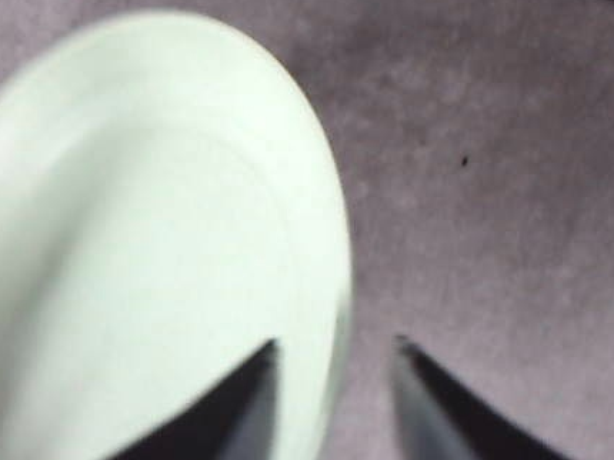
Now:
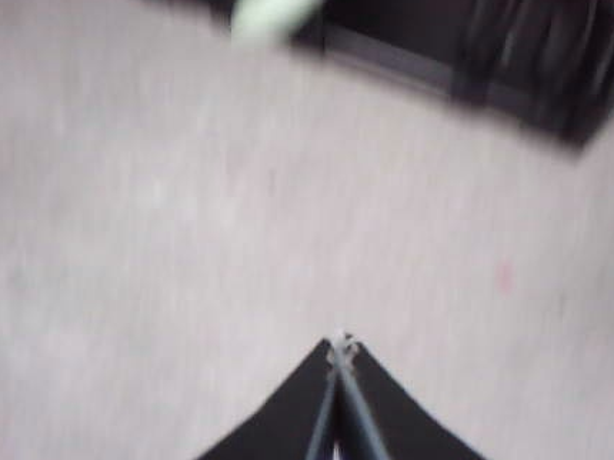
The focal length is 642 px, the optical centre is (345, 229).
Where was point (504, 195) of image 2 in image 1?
out of view
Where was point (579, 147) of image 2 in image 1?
out of view
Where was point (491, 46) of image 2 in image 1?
out of view
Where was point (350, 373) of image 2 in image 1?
on the gripper
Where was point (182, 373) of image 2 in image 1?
[356, 395]
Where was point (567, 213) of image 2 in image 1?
out of view
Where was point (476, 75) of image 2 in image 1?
out of view
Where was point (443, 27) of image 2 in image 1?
out of view
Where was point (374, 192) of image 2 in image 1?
out of view
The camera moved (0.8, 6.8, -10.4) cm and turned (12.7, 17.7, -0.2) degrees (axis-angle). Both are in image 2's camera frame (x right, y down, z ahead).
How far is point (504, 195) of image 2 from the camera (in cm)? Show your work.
In image 1: out of view, so can't triangulate
Estimated depth: about 40.9 cm
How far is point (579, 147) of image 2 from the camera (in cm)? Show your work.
In image 1: out of view, so can't triangulate
Estimated depth: about 40.3 cm
